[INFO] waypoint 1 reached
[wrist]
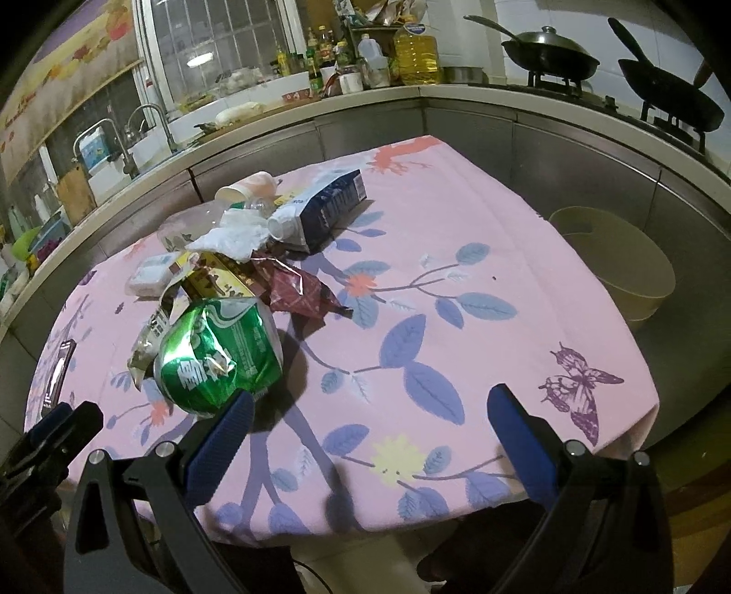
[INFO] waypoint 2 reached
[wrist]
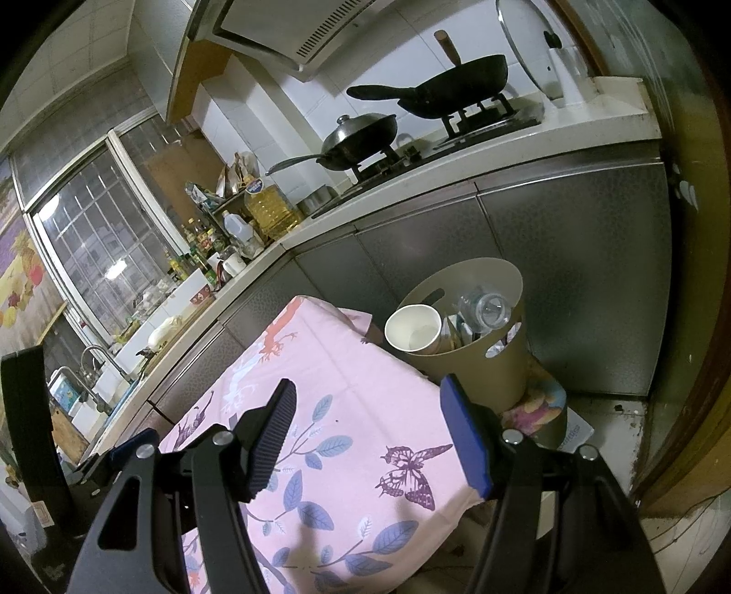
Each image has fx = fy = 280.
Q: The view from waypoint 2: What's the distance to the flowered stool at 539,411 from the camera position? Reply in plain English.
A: Its depth is about 376 mm.
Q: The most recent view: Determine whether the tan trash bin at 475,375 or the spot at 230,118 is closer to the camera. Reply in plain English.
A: the tan trash bin at 475,375
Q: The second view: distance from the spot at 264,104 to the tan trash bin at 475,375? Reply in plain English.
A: Around 1453 mm, point to point.
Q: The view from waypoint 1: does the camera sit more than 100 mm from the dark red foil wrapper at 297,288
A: yes
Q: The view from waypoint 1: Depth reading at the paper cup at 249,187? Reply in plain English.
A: 348 mm.
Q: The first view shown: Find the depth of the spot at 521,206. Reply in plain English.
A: It's roughly 265 mm from the lens.
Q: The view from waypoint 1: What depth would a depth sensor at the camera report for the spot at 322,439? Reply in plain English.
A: Estimated at 160 mm.
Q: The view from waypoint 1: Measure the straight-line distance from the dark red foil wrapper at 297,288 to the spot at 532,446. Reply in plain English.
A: Around 186 mm.
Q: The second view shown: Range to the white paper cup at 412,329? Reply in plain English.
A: The camera is 380 mm from the white paper cup at 412,329.
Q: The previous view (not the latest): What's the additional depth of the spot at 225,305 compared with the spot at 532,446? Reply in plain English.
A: It's 89 mm deeper.
